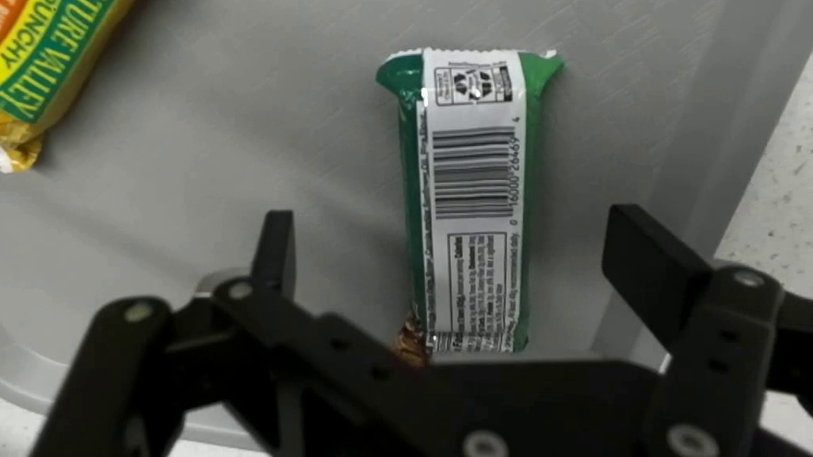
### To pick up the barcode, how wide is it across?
about 1.1 in

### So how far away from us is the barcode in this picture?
about 7.1 in

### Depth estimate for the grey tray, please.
about 8.3 in

